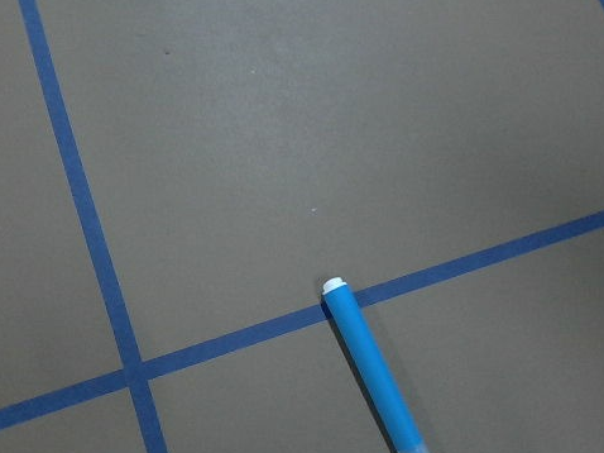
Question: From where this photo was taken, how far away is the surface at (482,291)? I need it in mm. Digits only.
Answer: 355

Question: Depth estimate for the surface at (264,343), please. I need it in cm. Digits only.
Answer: 32.2

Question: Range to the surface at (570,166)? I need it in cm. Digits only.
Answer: 39.5

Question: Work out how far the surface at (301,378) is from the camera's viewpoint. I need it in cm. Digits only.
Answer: 31.9

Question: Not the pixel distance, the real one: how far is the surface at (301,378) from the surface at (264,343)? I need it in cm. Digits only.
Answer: 2.8

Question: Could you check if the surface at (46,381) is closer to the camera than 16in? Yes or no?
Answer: Yes.

